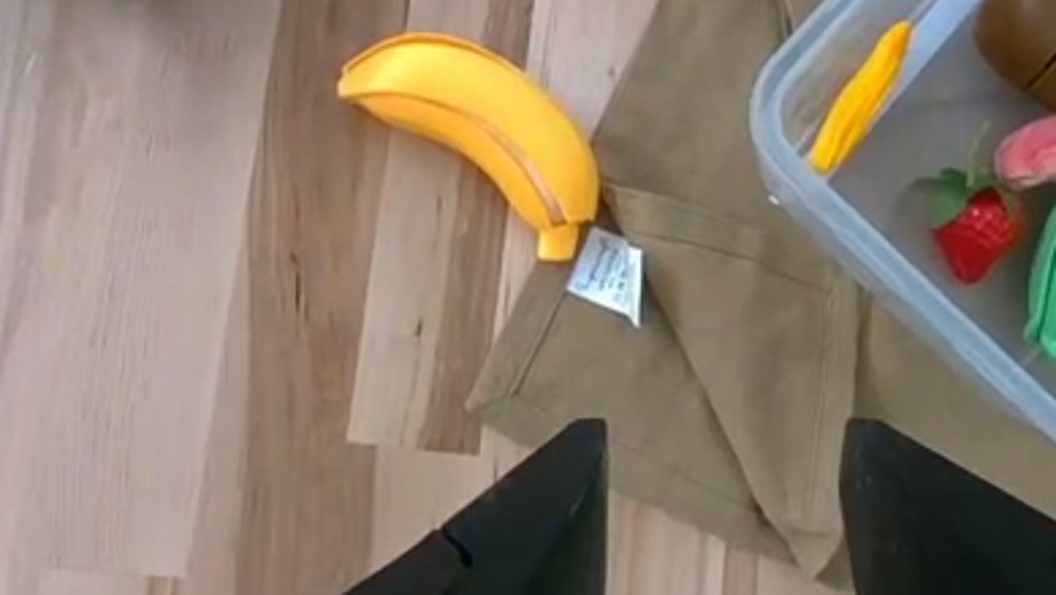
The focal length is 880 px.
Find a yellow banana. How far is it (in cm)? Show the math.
Pixel: (427, 82)
Edge pixels: (382, 43), (592, 214)
Span in pixels = √((592 − 382)² + (214 − 43)²) = 271 px
Physical span ≈ 8.9 cm
Distance = focal length × physical span / span in pixels = 880 × 8.9 / 271 = 28.9 cm
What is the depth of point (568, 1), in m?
0.326
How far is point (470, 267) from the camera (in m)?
0.308
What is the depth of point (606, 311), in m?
0.311
